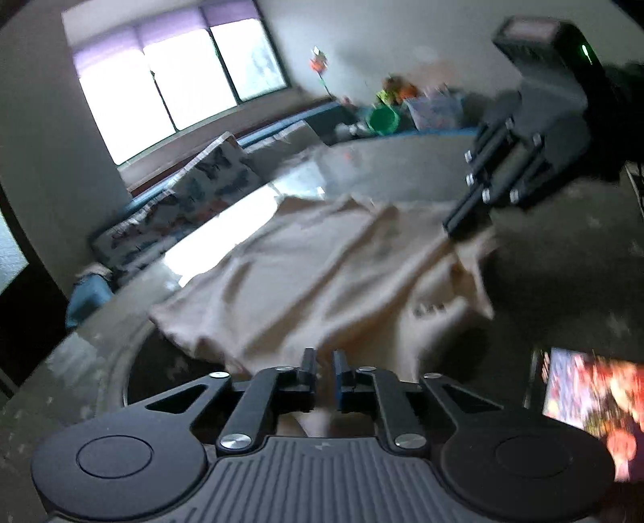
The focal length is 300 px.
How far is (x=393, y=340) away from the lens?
0.19 m

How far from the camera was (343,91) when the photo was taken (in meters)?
2.45

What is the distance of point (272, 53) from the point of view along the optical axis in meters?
2.57

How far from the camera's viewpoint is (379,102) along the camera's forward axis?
2.17m

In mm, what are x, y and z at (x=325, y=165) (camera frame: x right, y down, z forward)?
(0, -268, 642)

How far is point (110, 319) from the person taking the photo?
1.295 ft

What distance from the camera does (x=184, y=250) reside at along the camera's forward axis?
504mm

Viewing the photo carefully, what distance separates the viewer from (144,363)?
0.904 ft

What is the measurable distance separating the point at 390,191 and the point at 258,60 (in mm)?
3197

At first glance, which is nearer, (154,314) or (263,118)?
(154,314)

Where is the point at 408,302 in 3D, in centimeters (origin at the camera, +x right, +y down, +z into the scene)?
(5.9, 1.3, 20.4)

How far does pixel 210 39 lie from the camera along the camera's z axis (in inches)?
82.44

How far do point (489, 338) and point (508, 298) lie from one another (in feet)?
0.13

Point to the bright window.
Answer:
(176, 93)

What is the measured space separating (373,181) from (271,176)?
1.61 m

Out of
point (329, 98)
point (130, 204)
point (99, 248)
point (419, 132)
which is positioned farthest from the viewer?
point (329, 98)

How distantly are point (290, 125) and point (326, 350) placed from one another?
7.711 ft

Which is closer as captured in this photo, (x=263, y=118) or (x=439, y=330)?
(x=439, y=330)
